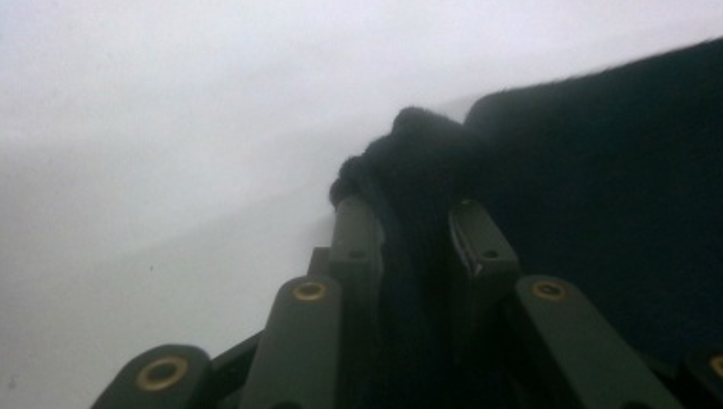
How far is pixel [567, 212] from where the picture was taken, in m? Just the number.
0.140
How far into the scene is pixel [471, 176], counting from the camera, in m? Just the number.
0.123
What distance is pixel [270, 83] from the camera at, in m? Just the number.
0.149
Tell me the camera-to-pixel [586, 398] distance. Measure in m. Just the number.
0.048
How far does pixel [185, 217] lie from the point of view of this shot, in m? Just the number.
0.121
